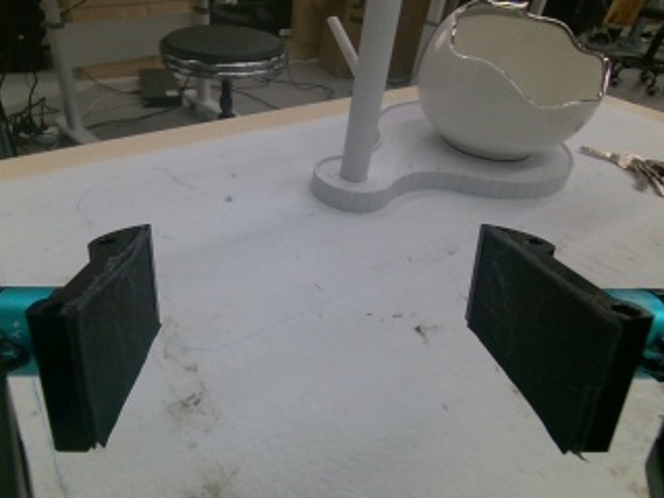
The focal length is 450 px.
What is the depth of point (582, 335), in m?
0.071
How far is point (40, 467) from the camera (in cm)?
16.4
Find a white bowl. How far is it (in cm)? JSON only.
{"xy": [526, 108], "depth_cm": 30.9}
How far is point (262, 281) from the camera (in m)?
0.252
